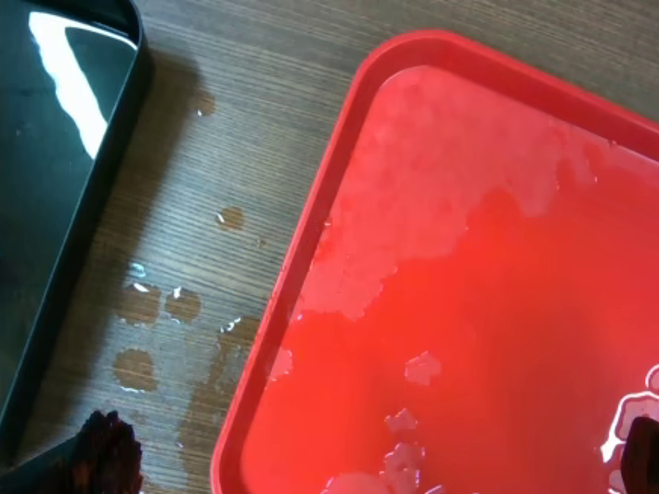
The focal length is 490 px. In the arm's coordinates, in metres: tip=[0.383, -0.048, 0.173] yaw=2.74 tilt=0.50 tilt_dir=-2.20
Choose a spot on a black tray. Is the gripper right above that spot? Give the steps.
Black tray: pixel (24, 73)
Where the gripper would land: (337, 341)
Gap right in the image ≈ -0.166 m
Gap up in the image ≈ 0.140 m
Image right, in the arm's axes = (cos(yaw), sin(yaw)) = (cos(2.74), sin(2.74)) = (-0.920, 0.391)
Image up, in the arm's axes = (-sin(yaw), cos(yaw)) = (-0.391, -0.920)
Move = gap right × image right + gap up × image up = -0.166 × (-0.920, 0.391) + 0.140 × (-0.391, -0.920) = (0.098, -0.194) m
New position = tip + move = (0.383, -0.048) + (0.098, -0.194) = (0.481, -0.242) m
Length of the move = √(0.098² + (-0.194)²) = 0.217 m
Lined up (within 0.02 m)? 0.217 ≥ 0.02, so no
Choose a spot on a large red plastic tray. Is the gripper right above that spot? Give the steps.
Large red plastic tray: pixel (558, 277)
Where the gripper would land: (337, 341)
Gap right in the image ≈ 0.130 m
Gap up in the image ≈ 0.039 m
Image right, in the arm's axes = (cos(yaw), sin(yaw)) = (cos(2.74), sin(2.74)) = (-0.920, 0.391)
Image up, in the arm's axes = (-sin(yaw), cos(yaw)) = (-0.391, -0.920)
Move = gap right × image right + gap up × image up = 0.130 × (-0.920, 0.391) + 0.039 × (-0.391, -0.920) = (-0.135, 0.015) m
New position = tip + move = (0.383, -0.048) + (-0.135, 0.015) = (0.248, -0.033) m
Length of the move = √((-0.135)² + 0.015²) = 0.136 m
Lined up (within 0.02 m)? 0.136 ≥ 0.02, so no
